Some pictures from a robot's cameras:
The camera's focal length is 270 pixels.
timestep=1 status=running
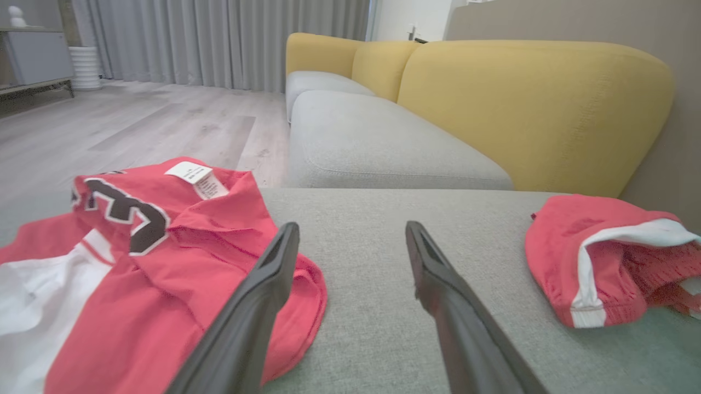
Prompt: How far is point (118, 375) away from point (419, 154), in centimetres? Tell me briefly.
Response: Somewhere around 64.0 centimetres.

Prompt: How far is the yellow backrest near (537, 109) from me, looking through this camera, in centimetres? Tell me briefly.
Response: 69.8 centimetres or so.

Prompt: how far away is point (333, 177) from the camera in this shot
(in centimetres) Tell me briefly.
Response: Estimated at 56.9 centimetres.

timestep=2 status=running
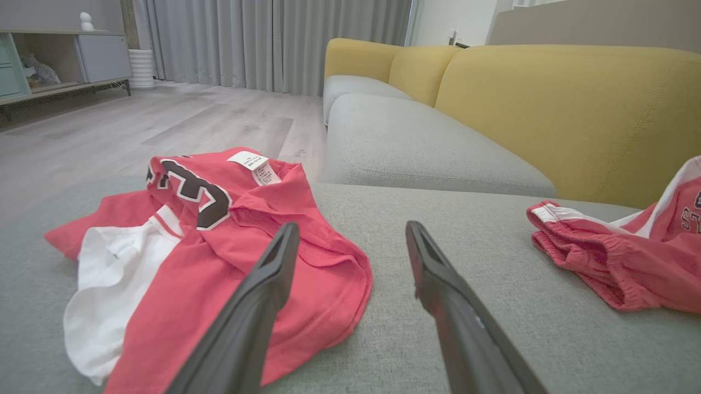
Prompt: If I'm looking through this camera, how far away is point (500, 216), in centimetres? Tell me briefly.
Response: 35.4 centimetres.

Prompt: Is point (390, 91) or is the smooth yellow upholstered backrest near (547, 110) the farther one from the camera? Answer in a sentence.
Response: That would be point (390, 91).

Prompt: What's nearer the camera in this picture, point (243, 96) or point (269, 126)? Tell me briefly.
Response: Point (269, 126), I think.

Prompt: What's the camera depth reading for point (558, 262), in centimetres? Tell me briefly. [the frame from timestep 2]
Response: Maybe 25.4 centimetres.

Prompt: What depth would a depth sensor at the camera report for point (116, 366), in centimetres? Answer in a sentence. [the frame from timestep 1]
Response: It's 13.6 centimetres away.

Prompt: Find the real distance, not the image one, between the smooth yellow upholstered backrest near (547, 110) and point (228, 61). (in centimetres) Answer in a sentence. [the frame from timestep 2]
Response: It comes to 347.2 centimetres.

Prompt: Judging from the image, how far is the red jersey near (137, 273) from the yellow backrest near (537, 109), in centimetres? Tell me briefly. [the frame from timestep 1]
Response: Just about 88.2 centimetres.

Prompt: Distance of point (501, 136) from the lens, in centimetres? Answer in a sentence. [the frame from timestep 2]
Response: It's roughly 96.5 centimetres from the lens.

